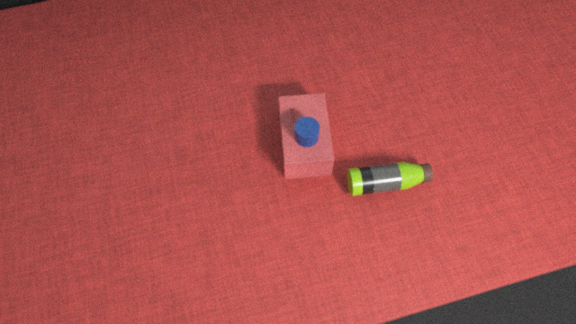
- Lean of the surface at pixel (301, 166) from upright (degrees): 2
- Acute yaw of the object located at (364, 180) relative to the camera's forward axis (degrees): 84
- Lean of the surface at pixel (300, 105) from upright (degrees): 90
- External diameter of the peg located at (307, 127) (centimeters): 3.8
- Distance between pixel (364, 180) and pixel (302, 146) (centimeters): 10.7
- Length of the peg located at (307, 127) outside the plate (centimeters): 2.9
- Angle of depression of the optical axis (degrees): 63
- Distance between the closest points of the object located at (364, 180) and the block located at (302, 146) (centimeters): 2.3
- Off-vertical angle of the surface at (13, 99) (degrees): 90
